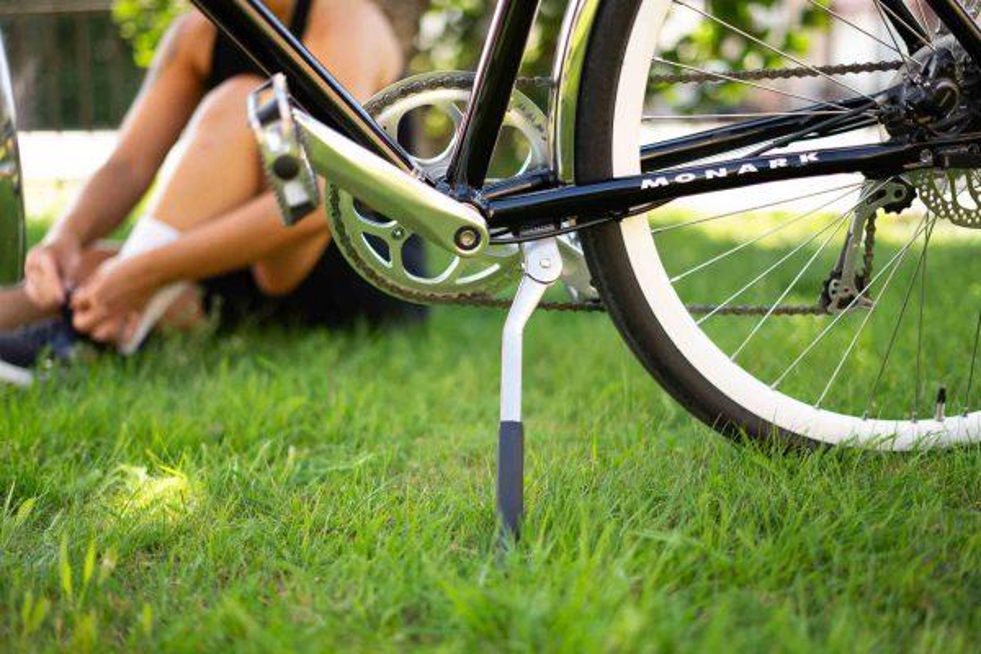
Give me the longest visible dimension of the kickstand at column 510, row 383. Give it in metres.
0.27 m.

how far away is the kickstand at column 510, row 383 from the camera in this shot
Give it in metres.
1.39 m.

